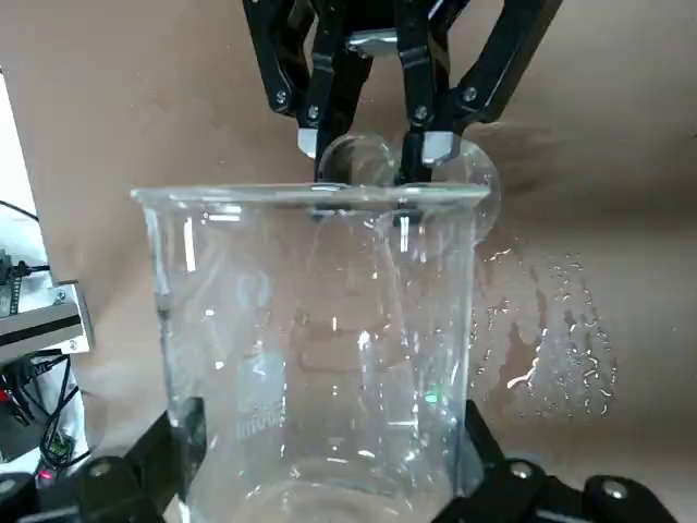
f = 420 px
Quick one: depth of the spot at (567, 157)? Its depth is about 0.336 m.
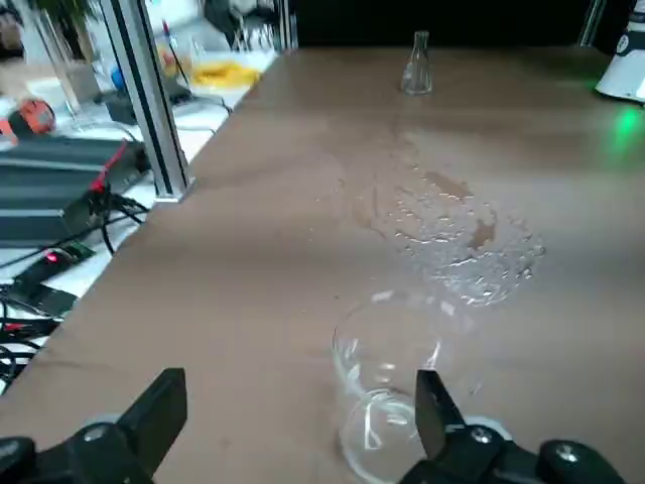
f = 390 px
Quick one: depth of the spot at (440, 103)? Its depth is about 0.993 m.
